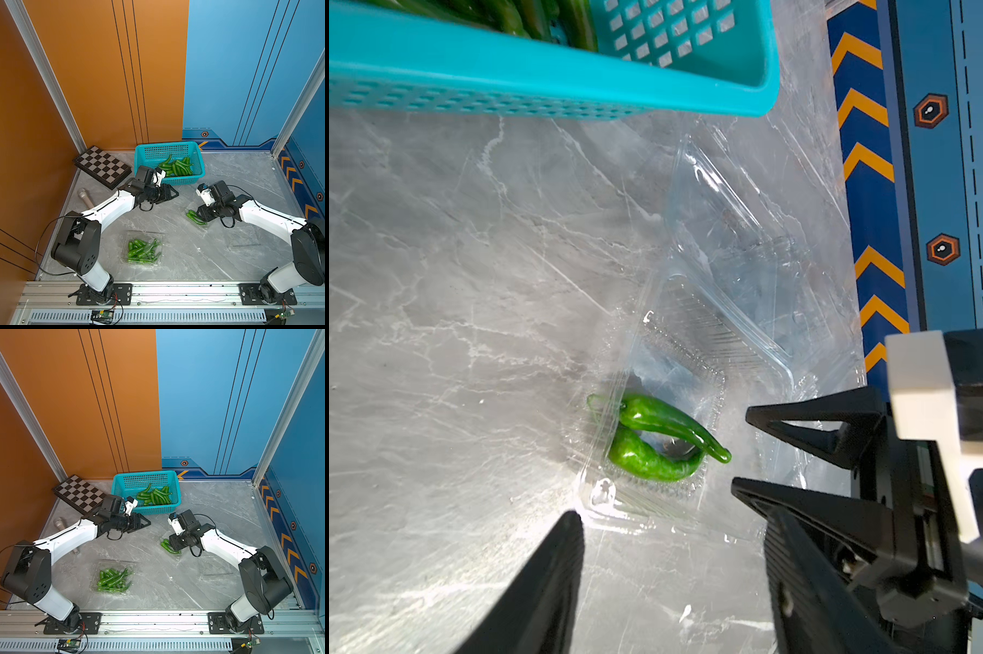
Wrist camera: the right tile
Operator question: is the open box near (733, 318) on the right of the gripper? Yes.
